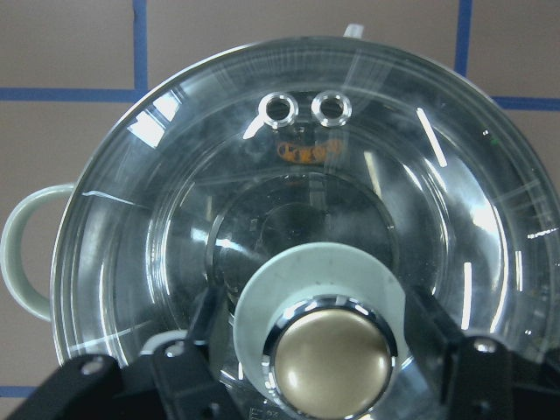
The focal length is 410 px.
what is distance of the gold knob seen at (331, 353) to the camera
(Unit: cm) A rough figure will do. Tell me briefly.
13 cm or so.
